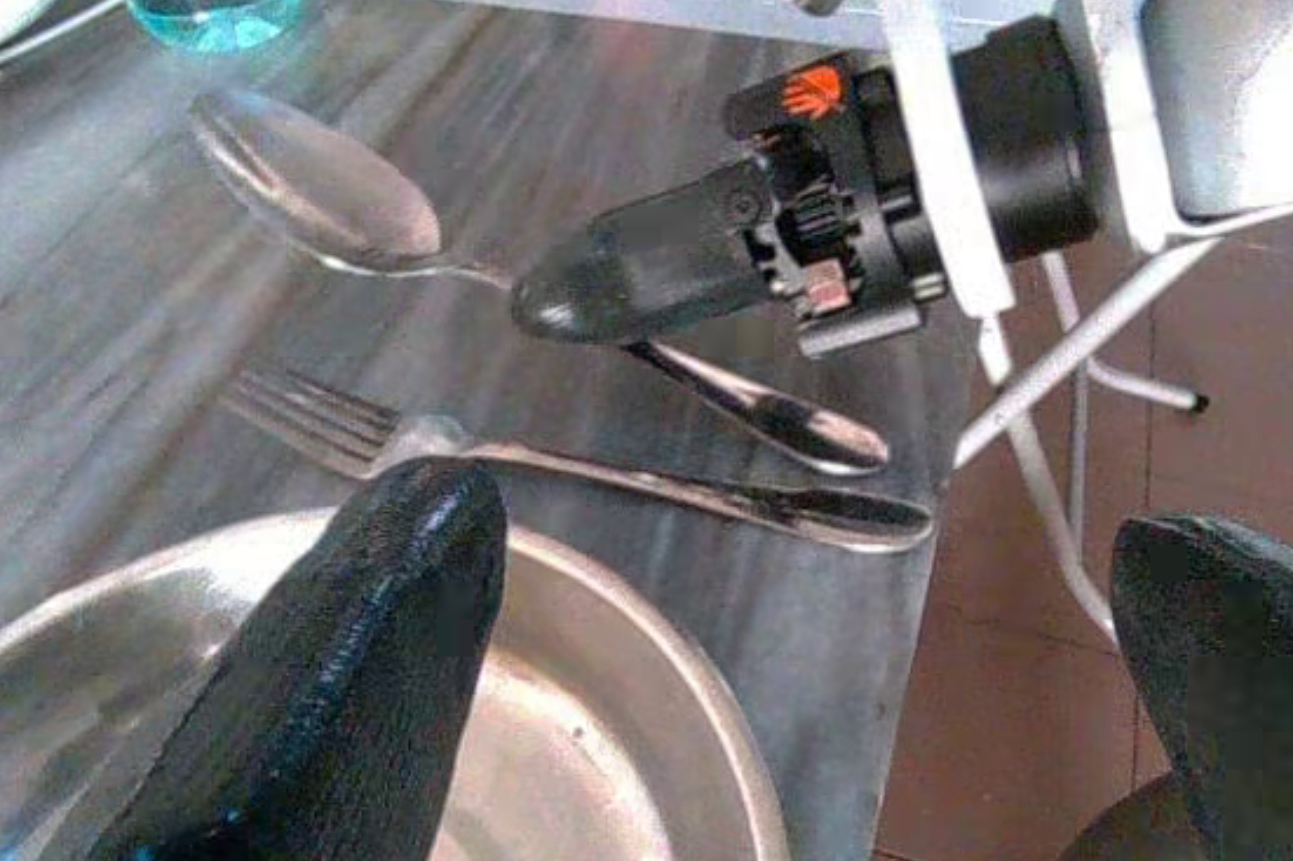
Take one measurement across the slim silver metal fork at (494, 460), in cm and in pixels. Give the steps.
Physical span ≈ 18.1 cm
Opposite edges: (223, 402), (904, 548)
Span in the image = √((904 - 223)² + (548 - 402)²) = 696 px
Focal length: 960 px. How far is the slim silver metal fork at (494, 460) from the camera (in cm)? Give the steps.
Distance = focal length · physical span / span in the image = 960 · 18.1 / 696 = 25.0 cm
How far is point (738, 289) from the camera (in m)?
0.21
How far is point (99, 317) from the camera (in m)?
0.28
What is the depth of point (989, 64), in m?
0.18
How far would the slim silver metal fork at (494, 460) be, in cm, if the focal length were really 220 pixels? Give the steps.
Distance = focal length · physical span / span in the image = 220 · 18.1 / 696 = 5.7 cm
